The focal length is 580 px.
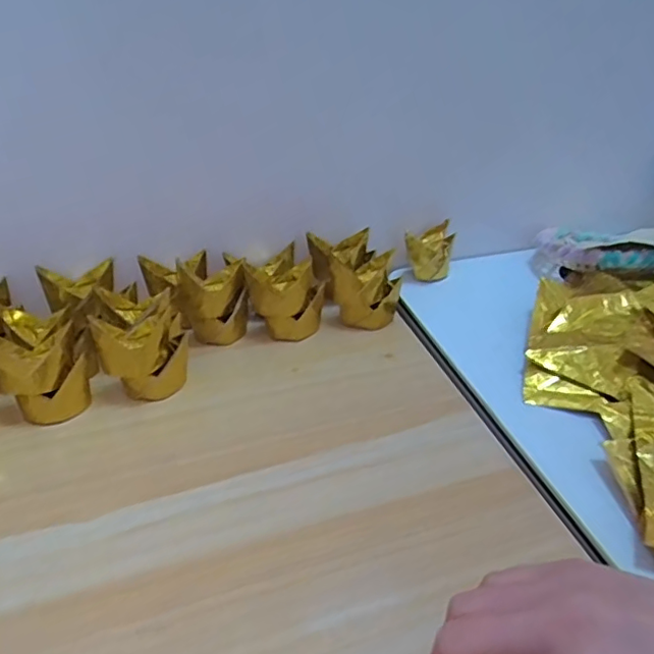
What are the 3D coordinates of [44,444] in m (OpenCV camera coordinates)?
(-0.196, 0.082, 0.400)

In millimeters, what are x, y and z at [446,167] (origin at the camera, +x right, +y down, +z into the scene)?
(187, -250, 902)

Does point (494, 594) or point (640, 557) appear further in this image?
point (640, 557)

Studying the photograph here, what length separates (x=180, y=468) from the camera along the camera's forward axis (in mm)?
380

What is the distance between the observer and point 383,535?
34.2cm

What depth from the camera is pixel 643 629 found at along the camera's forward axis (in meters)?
0.200

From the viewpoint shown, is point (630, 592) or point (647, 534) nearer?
point (630, 592)

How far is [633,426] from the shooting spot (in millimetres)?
386

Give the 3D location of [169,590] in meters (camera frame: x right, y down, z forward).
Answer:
(-0.087, 0.145, 0.317)

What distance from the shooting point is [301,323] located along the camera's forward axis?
0.495 meters

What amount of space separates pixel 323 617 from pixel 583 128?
646mm

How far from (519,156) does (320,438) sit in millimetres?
572

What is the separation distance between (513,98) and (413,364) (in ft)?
1.626

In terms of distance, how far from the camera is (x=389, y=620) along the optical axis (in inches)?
11.87

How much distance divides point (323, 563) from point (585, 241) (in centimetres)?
46.5

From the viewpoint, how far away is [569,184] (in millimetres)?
760

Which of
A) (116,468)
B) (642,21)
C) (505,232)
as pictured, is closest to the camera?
(116,468)

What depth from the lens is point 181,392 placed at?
44.5cm

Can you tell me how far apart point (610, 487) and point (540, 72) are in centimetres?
57.5

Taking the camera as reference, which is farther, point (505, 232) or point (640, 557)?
point (505, 232)

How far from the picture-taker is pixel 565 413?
0.419 meters

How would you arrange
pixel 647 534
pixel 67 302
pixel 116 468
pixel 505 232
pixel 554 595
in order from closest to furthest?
1. pixel 554 595
2. pixel 647 534
3. pixel 116 468
4. pixel 67 302
5. pixel 505 232

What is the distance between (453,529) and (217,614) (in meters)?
0.144
